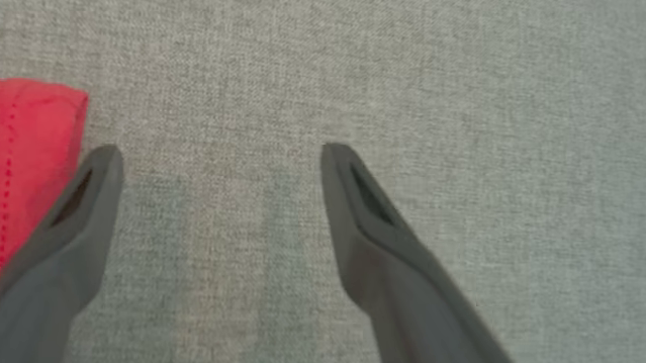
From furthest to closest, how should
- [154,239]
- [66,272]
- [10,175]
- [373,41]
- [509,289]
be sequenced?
[509,289]
[373,41]
[154,239]
[10,175]
[66,272]

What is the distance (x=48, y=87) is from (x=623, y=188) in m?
0.200

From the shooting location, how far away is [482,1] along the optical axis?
182 mm

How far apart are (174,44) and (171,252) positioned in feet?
0.179

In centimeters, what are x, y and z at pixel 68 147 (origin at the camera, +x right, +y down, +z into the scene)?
(-5.6, -0.7, 10.3)

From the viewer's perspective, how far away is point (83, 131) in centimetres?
11.1

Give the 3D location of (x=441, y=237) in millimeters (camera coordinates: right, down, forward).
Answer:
(34, 16, 167)

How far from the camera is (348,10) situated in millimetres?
154

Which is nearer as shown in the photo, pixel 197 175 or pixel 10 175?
pixel 10 175

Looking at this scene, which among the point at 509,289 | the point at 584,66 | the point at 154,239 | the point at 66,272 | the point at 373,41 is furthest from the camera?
the point at 584,66

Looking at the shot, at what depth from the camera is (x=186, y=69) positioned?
0.128 meters

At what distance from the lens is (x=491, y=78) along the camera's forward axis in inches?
7.12

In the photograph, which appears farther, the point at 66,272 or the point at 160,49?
the point at 160,49

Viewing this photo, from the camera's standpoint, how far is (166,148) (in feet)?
0.409

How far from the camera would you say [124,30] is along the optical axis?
0.120 metres

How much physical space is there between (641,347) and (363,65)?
5.71 inches

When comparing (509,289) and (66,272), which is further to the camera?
(509,289)

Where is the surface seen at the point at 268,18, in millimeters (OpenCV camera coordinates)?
(-15, -47, 141)

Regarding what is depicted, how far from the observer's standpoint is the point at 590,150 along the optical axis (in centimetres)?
20.2

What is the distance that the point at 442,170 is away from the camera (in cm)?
16.8

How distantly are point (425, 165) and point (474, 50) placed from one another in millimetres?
45

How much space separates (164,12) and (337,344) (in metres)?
0.102

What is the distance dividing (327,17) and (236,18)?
0.029m
